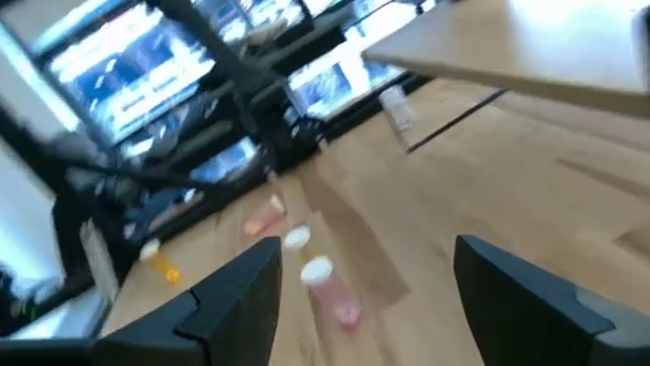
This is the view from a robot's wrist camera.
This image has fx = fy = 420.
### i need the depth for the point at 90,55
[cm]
327.5 cm.

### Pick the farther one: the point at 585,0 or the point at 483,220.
The point at 483,220.

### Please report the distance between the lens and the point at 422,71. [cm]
33.5 cm.

